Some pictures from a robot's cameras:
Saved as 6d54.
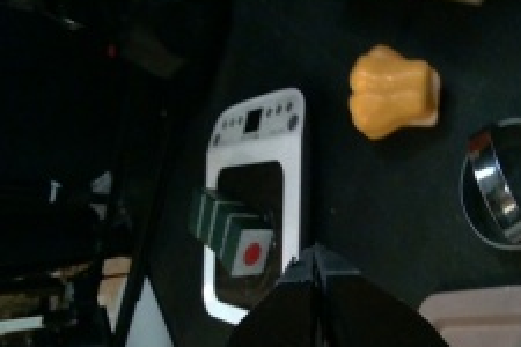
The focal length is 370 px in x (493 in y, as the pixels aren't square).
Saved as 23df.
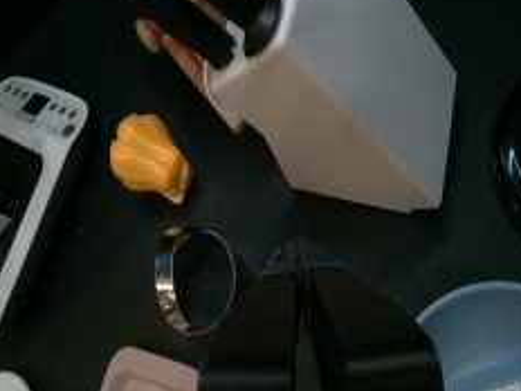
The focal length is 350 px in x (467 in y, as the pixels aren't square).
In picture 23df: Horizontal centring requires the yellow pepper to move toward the right.
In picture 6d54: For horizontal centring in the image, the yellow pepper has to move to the left.
